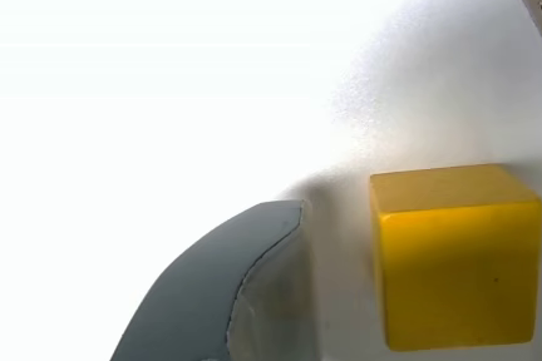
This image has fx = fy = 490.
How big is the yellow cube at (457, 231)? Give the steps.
True size: about 5.3 cm
Edge pixels: (454, 168), (465, 345)
Size in the image = sqrt((465 - 454)^2 + (345 - 168)^2) = 177 px
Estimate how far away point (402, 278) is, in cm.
12.5
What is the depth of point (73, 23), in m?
0.142
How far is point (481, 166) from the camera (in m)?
0.151
